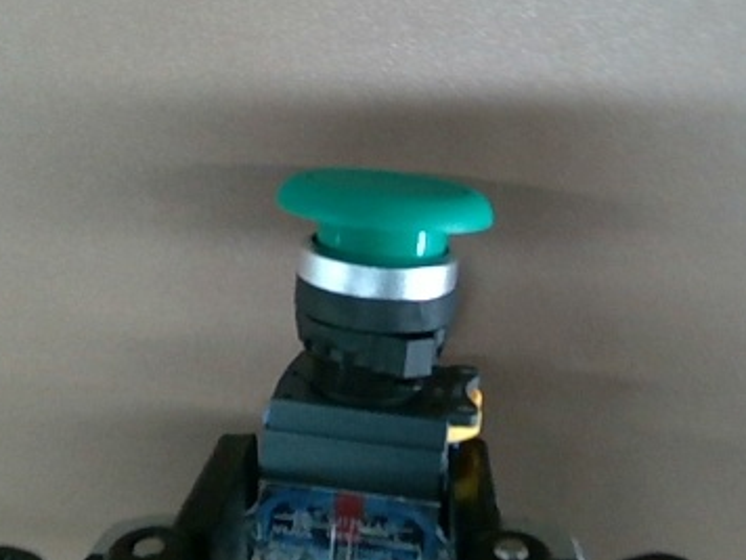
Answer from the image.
From end to end, how long is the green-capped button in cm?

About 3.6 centimetres.

What's the depth of the green-capped button in this frame in cm?

About 14.2 centimetres.

